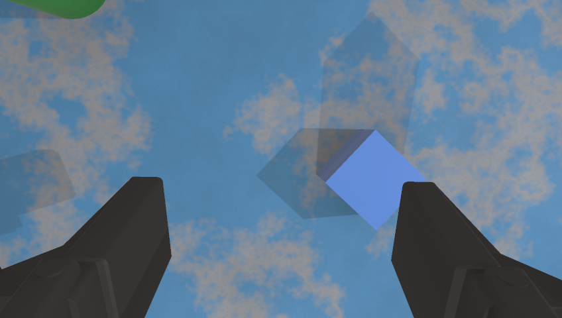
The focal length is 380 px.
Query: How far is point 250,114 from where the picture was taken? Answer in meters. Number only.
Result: 0.249
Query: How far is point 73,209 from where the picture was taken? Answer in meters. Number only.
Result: 0.250
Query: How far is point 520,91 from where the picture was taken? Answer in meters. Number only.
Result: 0.256
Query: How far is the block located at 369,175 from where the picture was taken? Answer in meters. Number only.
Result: 0.215
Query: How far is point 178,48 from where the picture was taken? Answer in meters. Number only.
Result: 0.244
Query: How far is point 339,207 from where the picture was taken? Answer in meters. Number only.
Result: 0.257
